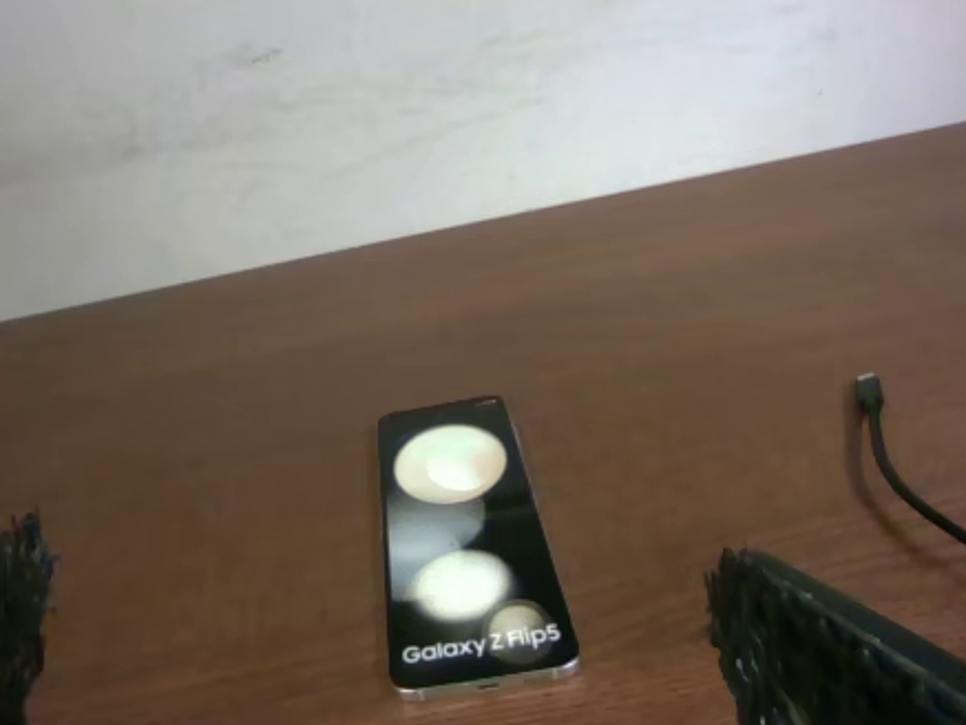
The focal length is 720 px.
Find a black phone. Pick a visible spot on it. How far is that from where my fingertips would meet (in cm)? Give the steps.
Where the fingertips would meet: at (387, 582), depth ≈ 9.5 cm
Black phone: at (471, 542), depth ≈ 31.7 cm
Forward = object depth - fingertip depth = 31.7 - 9.5 = 22.2 cm
Right of the fingertips ≈ 3.5 cm
Down from the fingertips ≈ 6.1 cm
Straight-line distance = sqrt(forward^2 + right^2 + down^2) = sqrt(22.2^2 + 3.5^2 + 6.1^2) = 23.3 cm
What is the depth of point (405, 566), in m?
0.311
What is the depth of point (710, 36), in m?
0.569
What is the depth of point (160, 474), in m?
0.407
